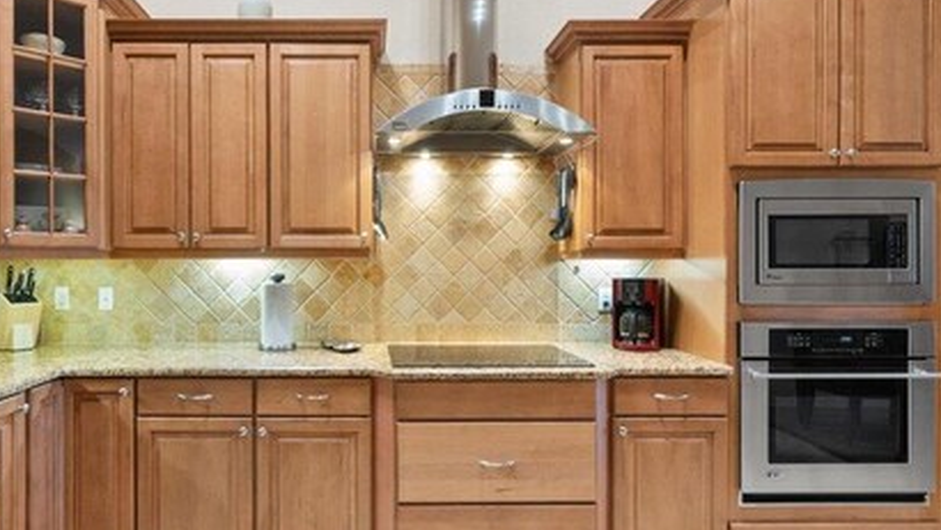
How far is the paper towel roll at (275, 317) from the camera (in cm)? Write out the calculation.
Endpoints: (278, 272), (277, 351)
Actual size: about 36.9 cm
Apparent size = sqrt((278 - 277)^2 + (351 - 272)^2) = 79 px
Focal length: about 660 px
Distance = focal length * actual size / apparent size = 660 * 36.9 / 79 = 308.3 cm
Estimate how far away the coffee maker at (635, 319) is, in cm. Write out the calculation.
Endpoints: (638, 277), (638, 351)
Actual size: about 34.1 cm
Apparent size = 351 - 277 = 74 px
Distance = focal length * actual size / apparent size = 660 * 34.1 / 74 = 304.1 cm
